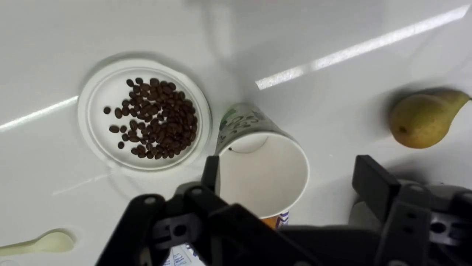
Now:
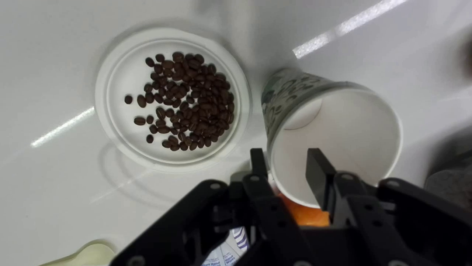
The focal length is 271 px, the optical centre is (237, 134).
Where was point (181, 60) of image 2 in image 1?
[156, 85]
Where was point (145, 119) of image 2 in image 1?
[119, 128]
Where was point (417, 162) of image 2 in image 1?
[344, 193]
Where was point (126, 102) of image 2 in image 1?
[104, 112]
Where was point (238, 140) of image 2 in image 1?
[197, 155]
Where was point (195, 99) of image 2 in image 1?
[165, 117]
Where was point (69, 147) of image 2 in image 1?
[48, 142]
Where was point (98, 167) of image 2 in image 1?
[70, 163]
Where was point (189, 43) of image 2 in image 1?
[165, 73]
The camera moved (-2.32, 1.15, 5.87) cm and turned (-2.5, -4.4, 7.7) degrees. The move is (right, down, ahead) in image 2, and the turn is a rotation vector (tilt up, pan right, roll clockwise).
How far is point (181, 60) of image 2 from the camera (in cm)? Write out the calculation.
Same point in image 1: (156, 85)
Lens distortion: small
With the camera's turn undone = (156, 85) rotated by (2.5, 4.4, -7.7) degrees = (171, 84)
Disparity in y = 84 - 60 = 24 px
Pixels from centre = 84 - 134 = -50 px
Depth = (focal length × move down - pixels from centre × move ahead) / disparity = (271 × 1.15 - (-50) × 5.87) / 24 = (311.65 - (-293.5)) / 24 = 605.15 / 24 = 25.2 cm
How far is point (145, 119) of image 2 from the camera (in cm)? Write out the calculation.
Same point in image 1: (119, 128)
Lens distortion: small
With the camera's turn undone = (119, 128) rotated by (2.5, 4.4, -7.7) degrees = (142, 131)
Disparity in y = 131 - 119 = 12 px
Pixels from centre = 131 - 134 = -3 px
Depth = (focal length × move down - pixels from centre × move ahead) / disparity = (271 × 1.15 - (-3) × 5.87) / 12 = (311.65 - (-17.61)) / 12 = 329.26 / 12 = 27.4 cm
